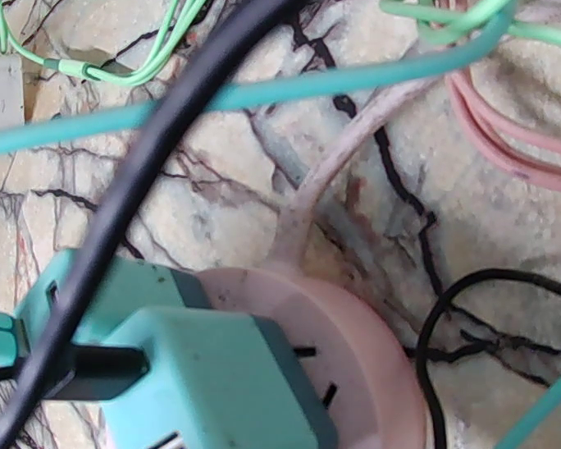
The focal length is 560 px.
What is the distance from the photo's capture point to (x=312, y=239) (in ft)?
0.57

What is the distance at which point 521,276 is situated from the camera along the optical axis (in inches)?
5.28

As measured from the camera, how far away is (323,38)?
0.18 meters

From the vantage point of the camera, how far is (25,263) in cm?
27.2

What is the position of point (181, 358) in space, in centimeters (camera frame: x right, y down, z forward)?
(-1.8, 2.5, 10.0)

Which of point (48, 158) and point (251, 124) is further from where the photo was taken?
point (48, 158)

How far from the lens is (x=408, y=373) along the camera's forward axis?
0.14m

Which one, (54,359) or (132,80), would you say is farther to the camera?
(132,80)

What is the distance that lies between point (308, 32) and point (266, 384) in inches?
5.02

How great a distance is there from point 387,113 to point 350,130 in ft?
0.04

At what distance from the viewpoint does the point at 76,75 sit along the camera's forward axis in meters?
0.27

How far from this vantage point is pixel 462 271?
144mm

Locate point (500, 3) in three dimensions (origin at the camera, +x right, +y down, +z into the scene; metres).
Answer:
(0.051, -0.048, 0.109)

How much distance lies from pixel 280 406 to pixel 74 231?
0.17 metres

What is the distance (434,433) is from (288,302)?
0.06m

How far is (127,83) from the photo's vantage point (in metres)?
0.24

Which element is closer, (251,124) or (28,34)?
(251,124)

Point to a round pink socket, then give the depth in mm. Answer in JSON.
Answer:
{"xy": [364, 378], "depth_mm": 123}
